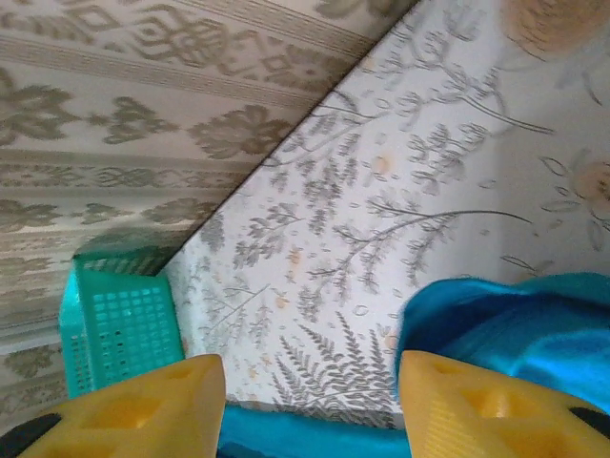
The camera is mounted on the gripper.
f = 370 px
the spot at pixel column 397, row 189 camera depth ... 7.3 in
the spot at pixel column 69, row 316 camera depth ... 24.8 in
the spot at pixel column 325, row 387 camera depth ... 9.7 in
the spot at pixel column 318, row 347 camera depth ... 9.8 in
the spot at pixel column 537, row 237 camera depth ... 5.4 in
